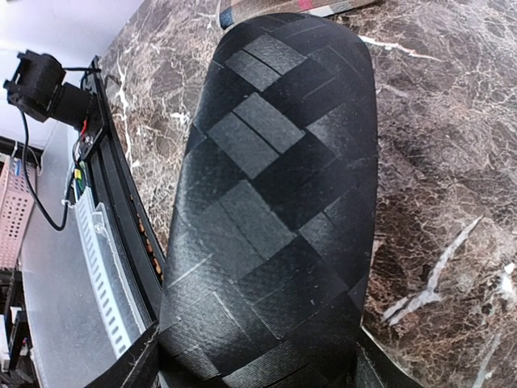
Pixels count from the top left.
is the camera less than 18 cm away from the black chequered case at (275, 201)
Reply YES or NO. YES
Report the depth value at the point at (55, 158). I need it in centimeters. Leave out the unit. 46.7
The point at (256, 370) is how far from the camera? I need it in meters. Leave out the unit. 0.064
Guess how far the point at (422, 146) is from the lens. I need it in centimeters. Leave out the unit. 13.0
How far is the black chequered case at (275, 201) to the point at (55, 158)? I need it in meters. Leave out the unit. 0.570
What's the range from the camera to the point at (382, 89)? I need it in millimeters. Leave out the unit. 149
